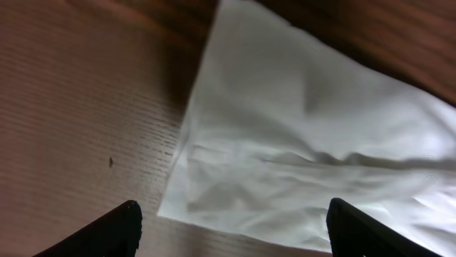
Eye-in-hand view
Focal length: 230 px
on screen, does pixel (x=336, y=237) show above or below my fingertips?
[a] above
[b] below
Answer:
b
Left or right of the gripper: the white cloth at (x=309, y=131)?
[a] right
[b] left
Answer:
a
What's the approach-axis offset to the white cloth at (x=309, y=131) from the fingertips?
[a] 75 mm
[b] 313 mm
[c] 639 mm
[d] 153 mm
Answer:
a
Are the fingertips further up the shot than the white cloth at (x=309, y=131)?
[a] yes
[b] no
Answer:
b
